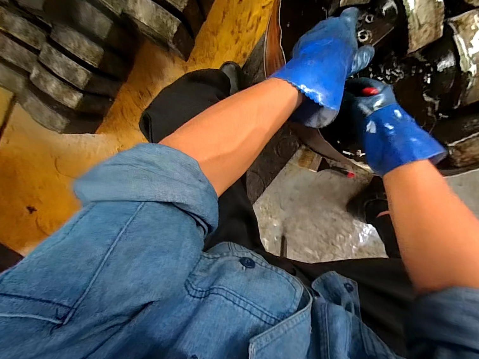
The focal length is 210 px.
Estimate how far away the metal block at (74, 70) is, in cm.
69.6
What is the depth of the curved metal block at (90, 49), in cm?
68.2
